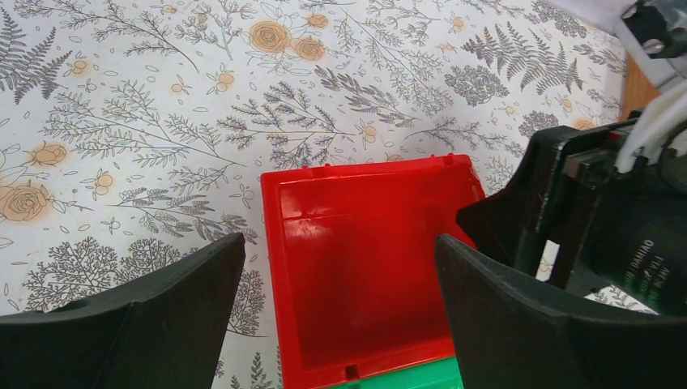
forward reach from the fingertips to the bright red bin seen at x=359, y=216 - 9 centimeters
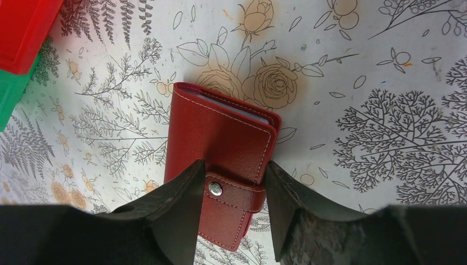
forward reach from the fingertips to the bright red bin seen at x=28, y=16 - 8 centimeters
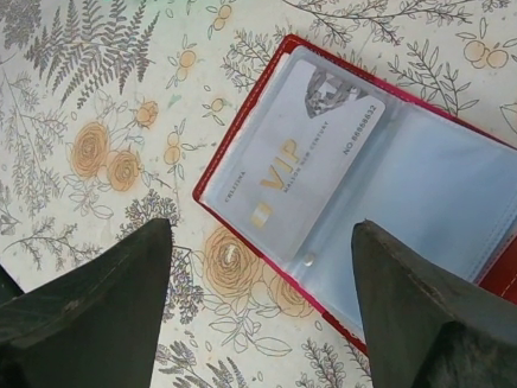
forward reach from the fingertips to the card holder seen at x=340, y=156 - 7 centimeters
